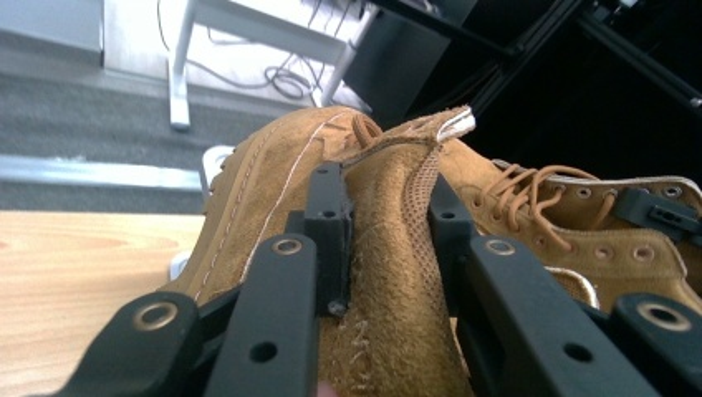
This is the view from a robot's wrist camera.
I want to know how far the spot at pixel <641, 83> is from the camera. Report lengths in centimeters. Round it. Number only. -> 109
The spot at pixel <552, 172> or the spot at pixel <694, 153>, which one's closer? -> spot at pixel <552, 172>
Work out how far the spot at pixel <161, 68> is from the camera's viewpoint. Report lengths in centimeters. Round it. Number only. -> 155
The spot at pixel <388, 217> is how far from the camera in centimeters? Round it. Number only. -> 9
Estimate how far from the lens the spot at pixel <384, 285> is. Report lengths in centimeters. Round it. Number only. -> 8
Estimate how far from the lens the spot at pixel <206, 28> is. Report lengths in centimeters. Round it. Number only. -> 192
